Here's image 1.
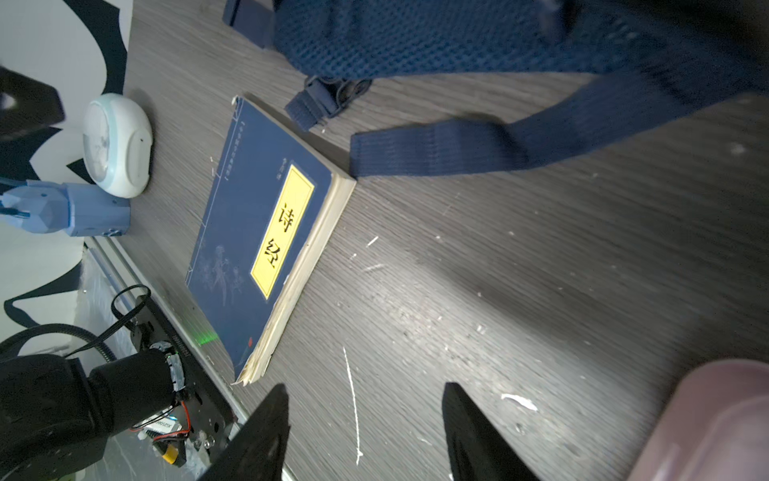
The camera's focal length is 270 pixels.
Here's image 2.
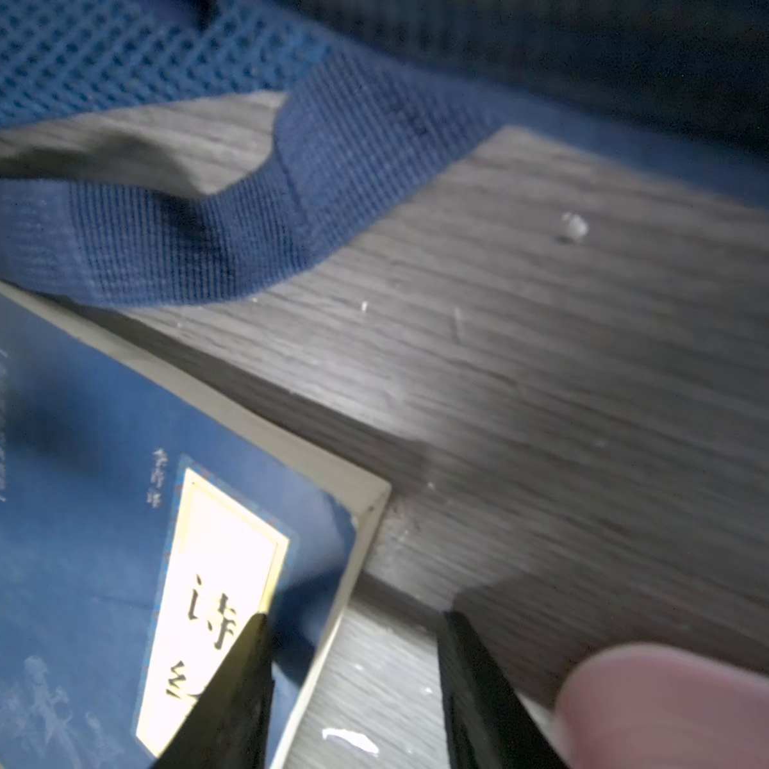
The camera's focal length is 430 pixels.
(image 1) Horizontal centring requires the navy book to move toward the right.
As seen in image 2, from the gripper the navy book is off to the left.
